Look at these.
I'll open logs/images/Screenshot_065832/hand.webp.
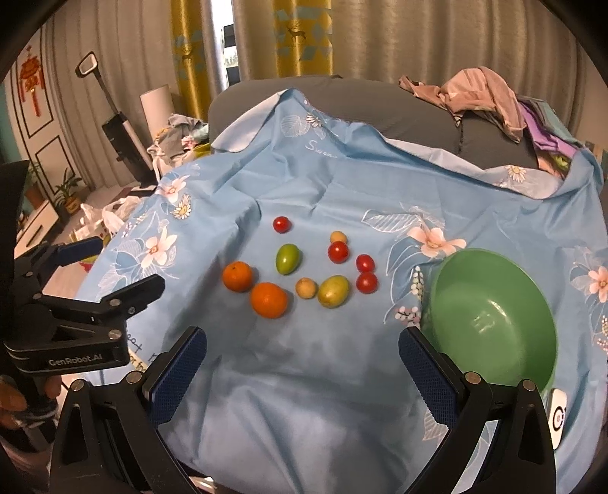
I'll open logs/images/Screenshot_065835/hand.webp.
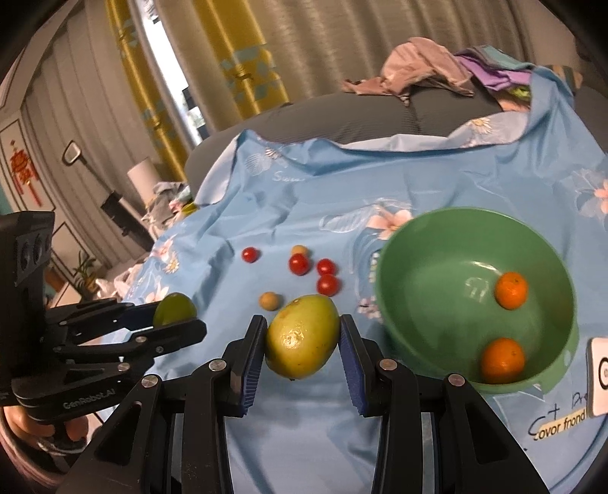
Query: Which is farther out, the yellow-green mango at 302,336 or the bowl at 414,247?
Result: The bowl
